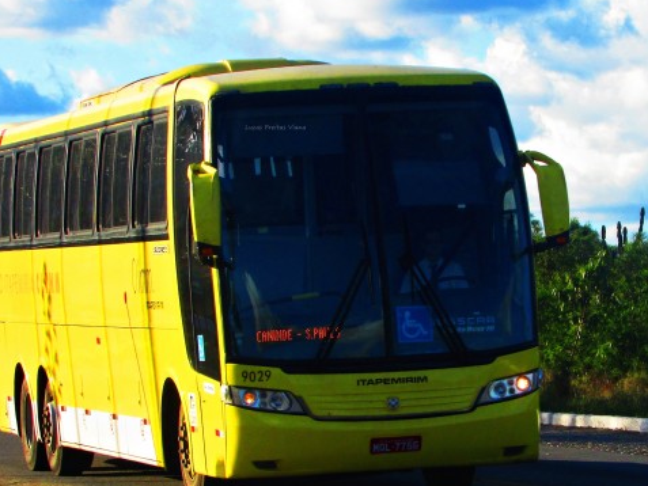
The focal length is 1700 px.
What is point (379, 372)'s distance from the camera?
12.8 metres

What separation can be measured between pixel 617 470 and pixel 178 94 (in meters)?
5.69

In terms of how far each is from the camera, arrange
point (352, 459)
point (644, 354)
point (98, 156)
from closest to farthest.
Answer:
point (352, 459), point (98, 156), point (644, 354)

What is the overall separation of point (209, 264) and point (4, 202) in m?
7.69

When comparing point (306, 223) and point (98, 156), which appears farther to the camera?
point (98, 156)

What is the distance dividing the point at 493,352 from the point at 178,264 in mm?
2656

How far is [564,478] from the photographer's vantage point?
50.9ft

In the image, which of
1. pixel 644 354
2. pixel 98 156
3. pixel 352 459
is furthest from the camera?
pixel 644 354

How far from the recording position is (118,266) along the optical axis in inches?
611

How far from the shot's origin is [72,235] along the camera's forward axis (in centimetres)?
1707

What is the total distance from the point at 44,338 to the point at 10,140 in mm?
2810

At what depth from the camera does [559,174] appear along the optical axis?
43.4 feet

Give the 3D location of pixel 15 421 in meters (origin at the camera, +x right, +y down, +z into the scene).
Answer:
(-3.62, 2.10, 19.91)

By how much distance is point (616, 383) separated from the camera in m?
28.0

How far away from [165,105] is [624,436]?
908cm

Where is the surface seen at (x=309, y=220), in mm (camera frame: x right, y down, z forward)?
(-114, -171, 12956)

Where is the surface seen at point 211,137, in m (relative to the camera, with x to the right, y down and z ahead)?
(-0.87, -0.81, 13.10)

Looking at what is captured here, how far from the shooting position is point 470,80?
44.9 ft

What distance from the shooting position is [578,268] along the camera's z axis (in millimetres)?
30790

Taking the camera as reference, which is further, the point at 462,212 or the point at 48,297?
the point at 48,297

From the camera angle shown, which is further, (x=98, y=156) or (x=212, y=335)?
(x=98, y=156)

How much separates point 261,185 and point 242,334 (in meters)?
1.16

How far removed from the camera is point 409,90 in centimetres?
1355
